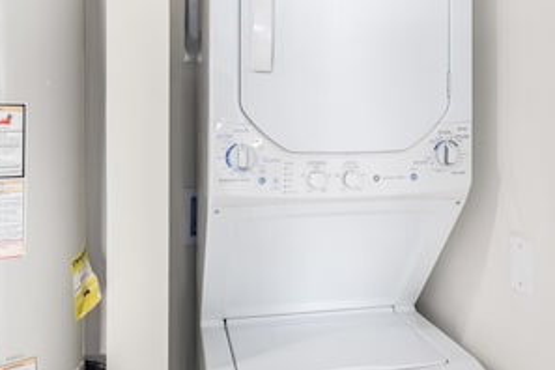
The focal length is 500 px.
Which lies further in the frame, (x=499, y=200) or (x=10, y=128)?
(x=499, y=200)

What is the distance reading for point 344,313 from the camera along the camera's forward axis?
1.62 metres

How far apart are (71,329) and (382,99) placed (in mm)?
992

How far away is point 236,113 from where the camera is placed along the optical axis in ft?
3.97

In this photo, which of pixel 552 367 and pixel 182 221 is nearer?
pixel 552 367

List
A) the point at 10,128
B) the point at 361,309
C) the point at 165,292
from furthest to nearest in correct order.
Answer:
the point at 361,309
the point at 10,128
the point at 165,292

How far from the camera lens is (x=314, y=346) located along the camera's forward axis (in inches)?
55.8

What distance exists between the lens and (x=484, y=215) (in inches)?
57.9

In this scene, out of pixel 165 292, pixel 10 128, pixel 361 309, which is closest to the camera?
pixel 165 292

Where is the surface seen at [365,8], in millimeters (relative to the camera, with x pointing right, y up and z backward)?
(227, 458, -1230)

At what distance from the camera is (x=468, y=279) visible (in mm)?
1570

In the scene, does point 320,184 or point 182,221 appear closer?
point 320,184

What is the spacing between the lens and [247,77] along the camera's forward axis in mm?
1200

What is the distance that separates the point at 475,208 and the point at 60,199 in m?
1.16

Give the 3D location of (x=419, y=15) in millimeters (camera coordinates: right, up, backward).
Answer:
(377, 452, -1266)

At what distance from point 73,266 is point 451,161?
1.02m

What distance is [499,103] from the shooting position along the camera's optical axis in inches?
54.0

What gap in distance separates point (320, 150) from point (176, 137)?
0.80 metres

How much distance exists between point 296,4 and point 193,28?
0.45m

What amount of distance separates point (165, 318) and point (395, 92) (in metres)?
0.77

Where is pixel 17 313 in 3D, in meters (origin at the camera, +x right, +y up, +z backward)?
(-0.61, -0.29, -1.24)

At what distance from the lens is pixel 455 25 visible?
1.29m

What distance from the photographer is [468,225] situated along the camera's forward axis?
1.56m
